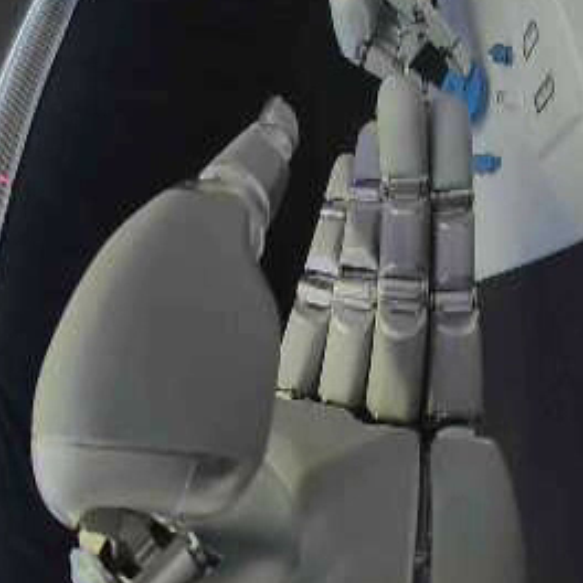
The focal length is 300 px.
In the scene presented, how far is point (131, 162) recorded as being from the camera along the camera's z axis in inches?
31.60

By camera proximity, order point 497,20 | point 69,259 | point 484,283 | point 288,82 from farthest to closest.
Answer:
point 69,259, point 288,82, point 484,283, point 497,20

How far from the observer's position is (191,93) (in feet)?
2.448

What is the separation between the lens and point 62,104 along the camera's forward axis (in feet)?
3.202

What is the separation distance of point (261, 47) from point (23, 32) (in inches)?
58.51

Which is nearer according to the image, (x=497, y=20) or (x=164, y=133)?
(x=497, y=20)

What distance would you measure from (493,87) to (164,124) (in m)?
0.829

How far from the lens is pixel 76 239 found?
0.860 meters

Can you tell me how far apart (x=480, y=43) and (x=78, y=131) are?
1.278 m

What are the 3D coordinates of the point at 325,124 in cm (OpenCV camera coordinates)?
(8.3, -30.2, 64.2)

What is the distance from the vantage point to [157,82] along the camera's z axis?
2.602ft

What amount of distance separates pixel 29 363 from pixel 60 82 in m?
1.055

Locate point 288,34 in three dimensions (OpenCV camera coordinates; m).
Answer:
(0.002, -0.532, 0.661)

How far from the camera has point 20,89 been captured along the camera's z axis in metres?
0.971

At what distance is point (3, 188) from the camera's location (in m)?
0.972

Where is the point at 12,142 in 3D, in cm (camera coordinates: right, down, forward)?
(-137.1, -52.4, 97.9)

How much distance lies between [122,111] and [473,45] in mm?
1018

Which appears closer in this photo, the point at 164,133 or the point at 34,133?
the point at 164,133

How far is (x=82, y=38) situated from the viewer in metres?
0.990

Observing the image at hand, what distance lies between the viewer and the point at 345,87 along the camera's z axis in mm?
626

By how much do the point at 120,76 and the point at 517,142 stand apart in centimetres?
117.7

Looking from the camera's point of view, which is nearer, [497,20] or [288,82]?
[497,20]

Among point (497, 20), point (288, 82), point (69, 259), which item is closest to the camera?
point (497, 20)
